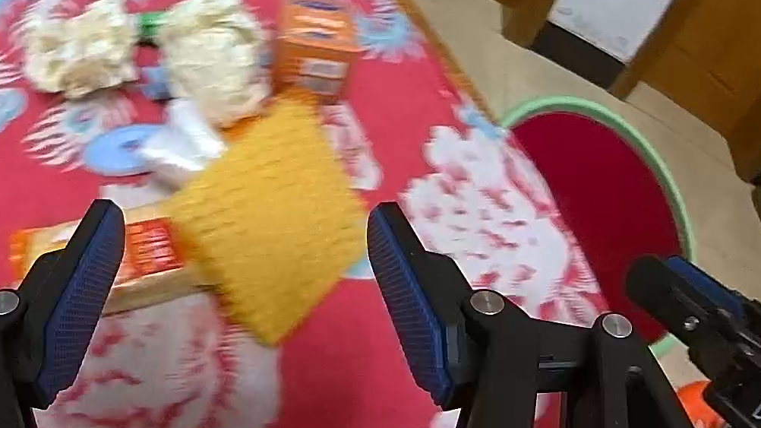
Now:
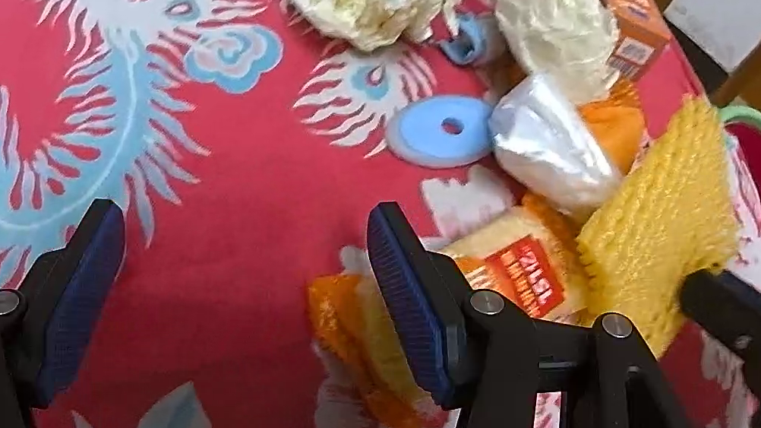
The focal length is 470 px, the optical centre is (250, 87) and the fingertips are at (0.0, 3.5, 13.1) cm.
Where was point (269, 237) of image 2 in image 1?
out of view
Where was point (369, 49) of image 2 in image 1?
[76, 98]
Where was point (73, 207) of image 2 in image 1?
out of view
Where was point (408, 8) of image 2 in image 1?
[90, 66]
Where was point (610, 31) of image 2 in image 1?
[233, 59]
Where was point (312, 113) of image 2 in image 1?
[34, 145]
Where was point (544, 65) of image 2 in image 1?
[184, 93]
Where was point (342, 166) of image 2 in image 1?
[49, 178]
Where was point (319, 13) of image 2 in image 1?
[37, 76]
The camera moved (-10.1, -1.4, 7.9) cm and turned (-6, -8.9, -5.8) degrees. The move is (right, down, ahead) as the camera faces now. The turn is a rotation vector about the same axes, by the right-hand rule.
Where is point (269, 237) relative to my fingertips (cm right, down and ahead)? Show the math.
Match in image 1: out of view, so can't triangulate
Depth ≈ 13.9 cm
Right of the camera ≈ 0.6 cm
Down from the camera ≈ 4.6 cm
From the fingertips = (right, down, depth) - fingertips = (0.6, 4.6, 13.9) - (0.0, 3.5, 13.1) = (0.6, 1.1, 0.8) cm
Is that point where the fingertips would close? maybe
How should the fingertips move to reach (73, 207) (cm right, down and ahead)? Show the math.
Match in image 1: out of view, so can't triangulate
Depth ≈ 13.8 cm
Right of the camera ≈ -5.6 cm
Down from the camera ≈ 3.8 cm
From the fingertips = (right, down, depth) - fingertips = (-5.6, 3.8, 13.8) - (0.0, 3.5, 13.1) = (-5.6, 0.3, 0.7) cm
Is that point where the fingertips would close? no
